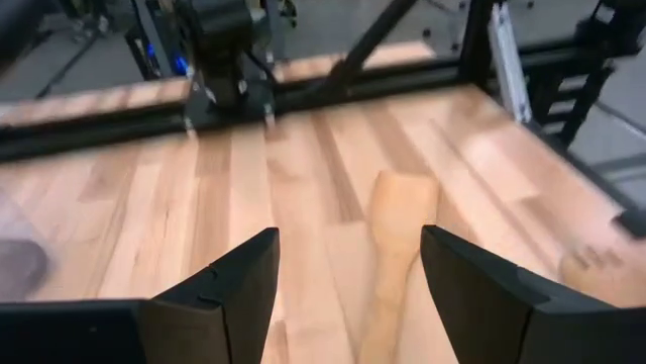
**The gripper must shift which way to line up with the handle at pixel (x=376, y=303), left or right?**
right

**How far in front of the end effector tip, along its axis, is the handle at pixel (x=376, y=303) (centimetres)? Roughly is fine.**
11

